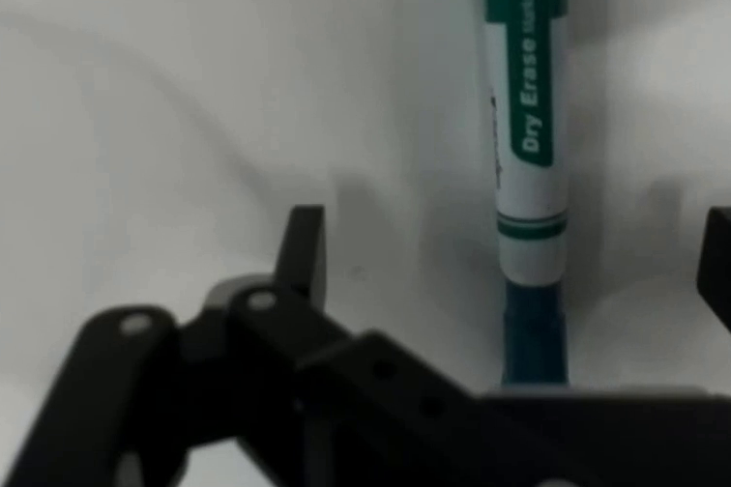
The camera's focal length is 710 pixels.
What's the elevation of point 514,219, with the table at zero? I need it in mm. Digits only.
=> 18
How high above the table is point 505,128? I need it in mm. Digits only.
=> 20
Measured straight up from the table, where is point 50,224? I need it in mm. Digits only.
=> 0
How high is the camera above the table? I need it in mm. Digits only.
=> 172
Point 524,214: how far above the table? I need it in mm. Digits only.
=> 19
